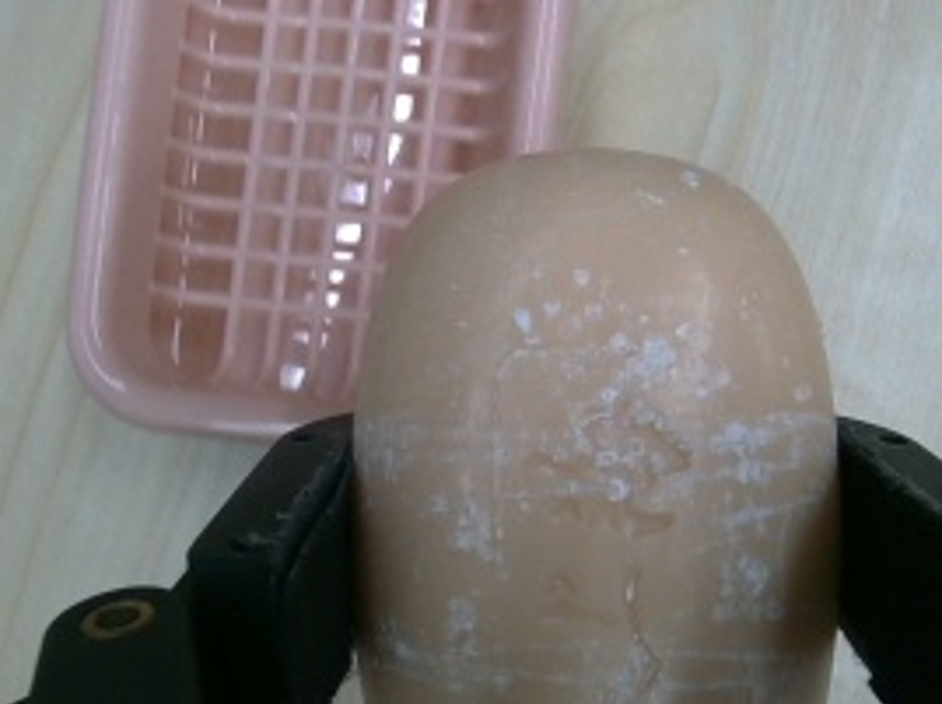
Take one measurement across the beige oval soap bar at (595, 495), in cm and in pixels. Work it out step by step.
Physical span ≈ 5.2 cm
Endpoints: (358, 495), (835, 495)
Apparent span = 835 - 358 = 477 px
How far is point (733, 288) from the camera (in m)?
0.08
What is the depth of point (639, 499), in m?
0.07
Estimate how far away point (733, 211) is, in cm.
8.3
